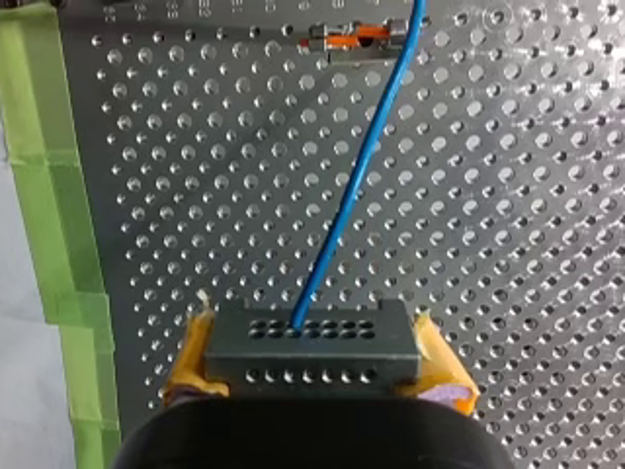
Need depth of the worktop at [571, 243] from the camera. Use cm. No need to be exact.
37 cm, roughly.
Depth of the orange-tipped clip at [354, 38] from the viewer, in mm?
That's 198 mm.
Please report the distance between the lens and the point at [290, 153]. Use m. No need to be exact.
0.38 m from the camera.
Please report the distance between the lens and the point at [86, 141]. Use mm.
Roughly 389 mm.
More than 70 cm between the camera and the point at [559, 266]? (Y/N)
N
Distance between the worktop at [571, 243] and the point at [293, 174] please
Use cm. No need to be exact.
Approximately 18 cm.
